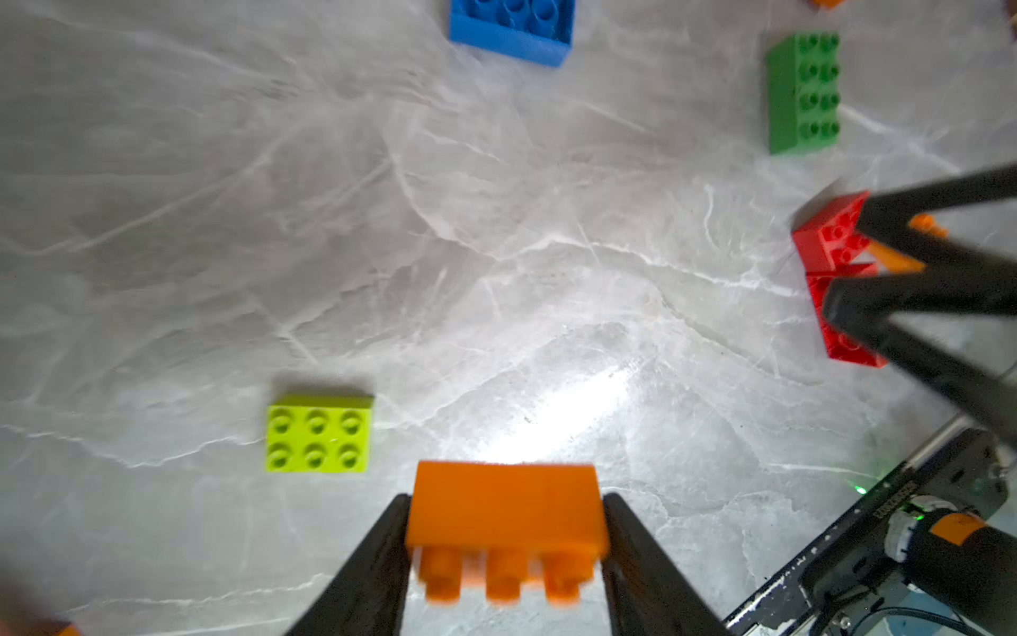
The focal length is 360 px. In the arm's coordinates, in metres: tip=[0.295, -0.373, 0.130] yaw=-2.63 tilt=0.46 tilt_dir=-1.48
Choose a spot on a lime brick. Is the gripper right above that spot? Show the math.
Lime brick: at (319, 429)
Spot straight below the gripper: (506, 515)
Offset right in the image: about -0.075 m
Offset up in the image: about -0.007 m (measured parallel to the ground, though from here the point appears above the landing spot)
Image right, in the arm's axes = (cos(yaw), sin(yaw)) = (cos(-2.63), sin(-2.63)) = (-0.872, -0.490)
Image up, in the arm's axes = (-sin(yaw), cos(yaw)) = (0.490, -0.872)
Move = offset right * image right + offset up * image up = -0.075 * (-0.872, -0.490) + (-0.007) * (0.490, -0.872) = (0.062, 0.043) m
Target = tip + move = (0.295, -0.373) + (0.062, 0.043) = (0.357, -0.330) m
Length of the move = sqrt(0.062^2 + 0.043^2) = 0.075 m
Lined up (within 0.02 m)? 0.075 >= 0.02, so no
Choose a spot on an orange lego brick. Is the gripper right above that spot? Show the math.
Orange lego brick: at (506, 526)
Spot straight below the gripper: (506, 515)
Offset right in the image: about -0.002 m
Offset up in the image: about 0.006 m (measured parallel to the ground, though from here the point appears below the landing spot)
Image right, in the arm's axes = (cos(yaw), sin(yaw)) = (cos(-2.63), sin(-2.63)) = (-0.872, -0.490)
Image up, in the arm's axes = (-sin(yaw), cos(yaw)) = (0.490, -0.872)
Move = offset right * image right + offset up * image up = -0.002 * (-0.872, -0.490) + 0.006 * (0.490, -0.872) = (0.005, -0.004) m
Target = tip + move = (0.295, -0.373) + (0.005, -0.004) = (0.300, -0.377) m
Length of the move = sqrt(0.005^2 + (-0.004)^2) = 0.006 m
Lined up (within 0.02 m)? 0.006 < 0.02, so yes
